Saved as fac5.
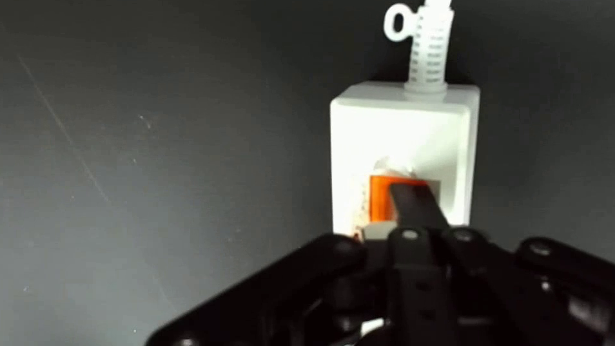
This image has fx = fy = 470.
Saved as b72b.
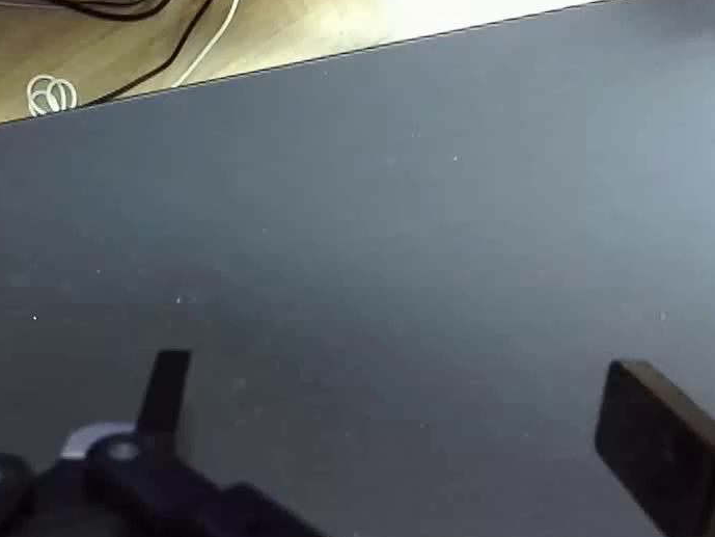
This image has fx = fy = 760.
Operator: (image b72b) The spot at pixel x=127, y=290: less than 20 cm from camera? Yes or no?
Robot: no
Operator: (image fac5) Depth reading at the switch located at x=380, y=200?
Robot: approx. 17.1 cm
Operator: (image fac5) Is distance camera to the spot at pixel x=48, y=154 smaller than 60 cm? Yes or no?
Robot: yes
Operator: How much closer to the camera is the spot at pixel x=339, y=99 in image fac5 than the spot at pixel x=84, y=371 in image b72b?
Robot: 33.8 cm
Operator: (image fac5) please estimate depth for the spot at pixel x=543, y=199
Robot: approx. 18.5 cm
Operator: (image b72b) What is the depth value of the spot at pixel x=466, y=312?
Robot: approx. 54.2 cm
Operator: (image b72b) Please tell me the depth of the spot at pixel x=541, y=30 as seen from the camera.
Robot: approx. 50.4 cm
